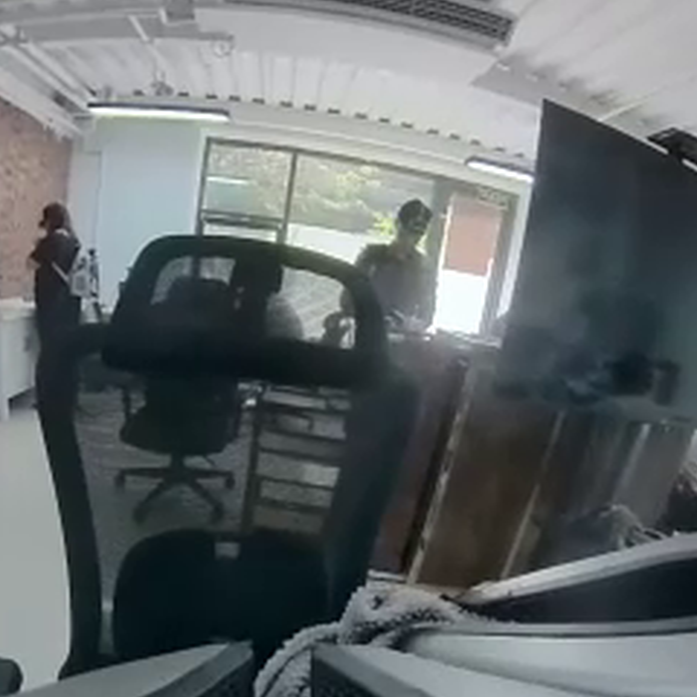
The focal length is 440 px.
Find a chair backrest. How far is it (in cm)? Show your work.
Location: (251, 553)
Endpoints: (49, 463), (408, 427)
Size in pixels = √((408 - 49)² + (463 - 427)²) = 361 px
True size ≈ 47.4 cm
Distance = focal length · true size / size in pixels = 440 · 47.4 / 361 = 57.8 cm
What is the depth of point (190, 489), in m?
0.565
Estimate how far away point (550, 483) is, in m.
1.318
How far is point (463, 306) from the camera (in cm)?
430.9
